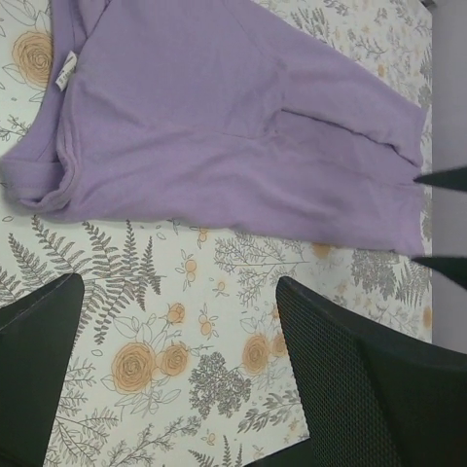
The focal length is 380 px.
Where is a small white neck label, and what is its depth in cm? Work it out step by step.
Location: (63, 71)
Opposite edges: (58, 87), (75, 53)
Span in pixels = sqrt((75 - 58)^2 + (87 - 53)^2) = 38 px
Real span: about 2.7 cm
Distance from the camera = focal length * real span / span in pixels = 380 * 2.7 / 38 = 27.0 cm
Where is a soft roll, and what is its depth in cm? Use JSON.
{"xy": [33, 186], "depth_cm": 24.4}
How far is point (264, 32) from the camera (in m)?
0.406
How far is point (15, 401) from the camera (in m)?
0.092
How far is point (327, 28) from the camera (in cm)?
49.5
